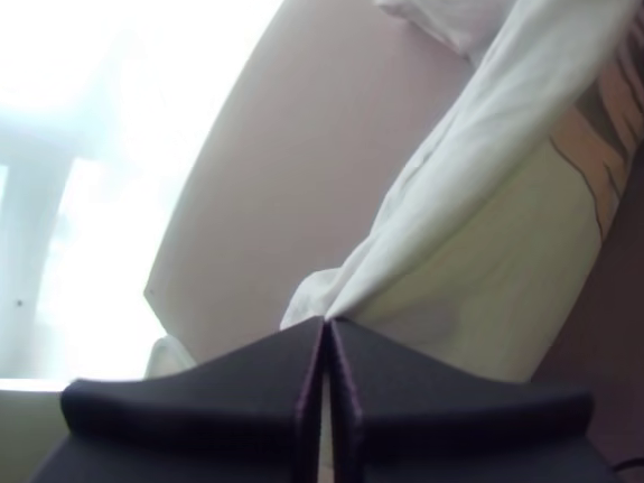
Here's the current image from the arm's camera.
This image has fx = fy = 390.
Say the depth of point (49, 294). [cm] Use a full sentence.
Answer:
The range from the camera to point (49, 294) is 62.6 centimeters.
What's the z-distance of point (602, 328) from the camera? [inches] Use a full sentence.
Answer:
Looking through the camera, point (602, 328) is about 8.5 inches away.
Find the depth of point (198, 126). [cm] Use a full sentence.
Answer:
The camera sees point (198, 126) at a depth of 67.5 centimeters.
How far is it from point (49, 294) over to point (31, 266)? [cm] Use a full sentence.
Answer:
The estimated distance from point (31, 266) to point (49, 294) is 7.7 centimeters.
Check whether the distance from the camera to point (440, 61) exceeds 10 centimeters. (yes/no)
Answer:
yes
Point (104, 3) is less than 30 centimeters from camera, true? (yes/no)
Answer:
no
